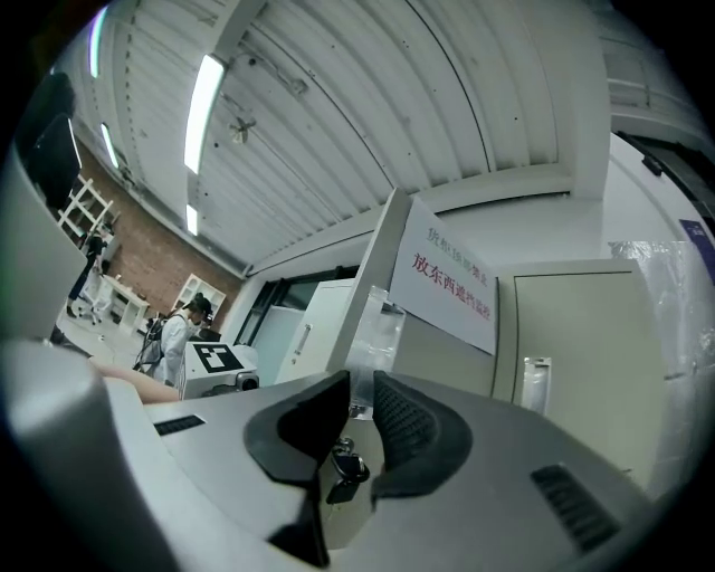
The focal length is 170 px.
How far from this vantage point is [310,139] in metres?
1.061

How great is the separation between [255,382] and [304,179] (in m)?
1.771

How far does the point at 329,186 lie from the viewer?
56.79 inches

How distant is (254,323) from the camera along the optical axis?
3.241 m

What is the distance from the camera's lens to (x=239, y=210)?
2163mm

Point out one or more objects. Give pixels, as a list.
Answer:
- white sign (453,285)
- keys (341,470)

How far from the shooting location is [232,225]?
260.6 cm

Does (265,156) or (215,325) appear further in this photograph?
(215,325)

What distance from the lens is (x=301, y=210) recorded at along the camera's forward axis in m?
1.846

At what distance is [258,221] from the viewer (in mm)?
2296

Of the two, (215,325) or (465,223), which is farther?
(215,325)

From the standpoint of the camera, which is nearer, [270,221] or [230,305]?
[270,221]

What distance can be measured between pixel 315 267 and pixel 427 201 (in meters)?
1.713

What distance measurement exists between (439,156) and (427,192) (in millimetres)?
285

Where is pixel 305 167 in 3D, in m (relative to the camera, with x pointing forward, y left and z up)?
(1.310, 0.499, 1.098)

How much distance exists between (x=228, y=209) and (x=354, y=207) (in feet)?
7.342

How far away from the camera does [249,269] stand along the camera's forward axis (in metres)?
4.210

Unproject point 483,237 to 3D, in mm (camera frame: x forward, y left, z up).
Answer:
(833, -711, 290)
